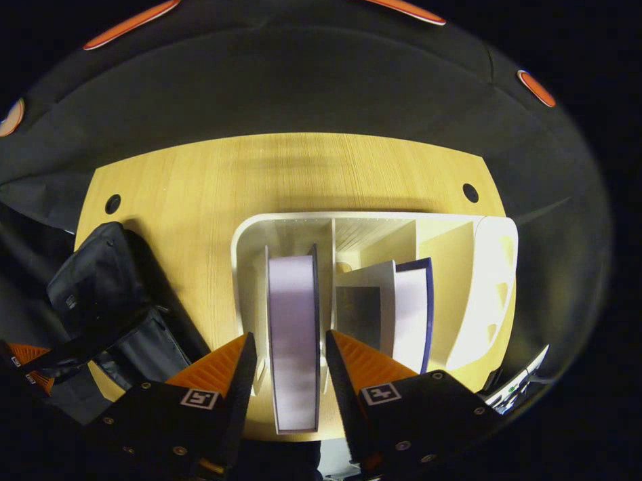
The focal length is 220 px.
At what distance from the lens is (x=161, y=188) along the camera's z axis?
1.074 feet

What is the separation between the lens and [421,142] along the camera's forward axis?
44.5cm

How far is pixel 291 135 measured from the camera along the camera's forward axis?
0.392 metres

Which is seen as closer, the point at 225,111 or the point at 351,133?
the point at 225,111

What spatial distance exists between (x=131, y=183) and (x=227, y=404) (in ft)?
1.640

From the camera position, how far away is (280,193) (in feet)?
1.184

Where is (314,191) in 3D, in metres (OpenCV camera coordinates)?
(-0.009, -0.097, 0.374)

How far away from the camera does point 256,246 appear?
0.199 m

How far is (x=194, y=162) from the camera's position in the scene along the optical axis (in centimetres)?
34.6

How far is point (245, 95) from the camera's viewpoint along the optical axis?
245mm

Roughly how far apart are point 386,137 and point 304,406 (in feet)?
1.741

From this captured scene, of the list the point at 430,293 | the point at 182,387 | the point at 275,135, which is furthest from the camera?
the point at 275,135

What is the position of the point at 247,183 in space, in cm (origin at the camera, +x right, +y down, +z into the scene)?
(-12.5, -11.5, 35.4)

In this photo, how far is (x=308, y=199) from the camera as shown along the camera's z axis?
1.209 feet

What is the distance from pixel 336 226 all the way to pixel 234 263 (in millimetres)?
93

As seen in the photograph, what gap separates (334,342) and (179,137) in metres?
0.471

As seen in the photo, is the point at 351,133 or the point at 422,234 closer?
the point at 422,234

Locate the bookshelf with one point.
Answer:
(491, 267)

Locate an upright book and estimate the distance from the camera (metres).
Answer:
(293, 341), 0.114 metres
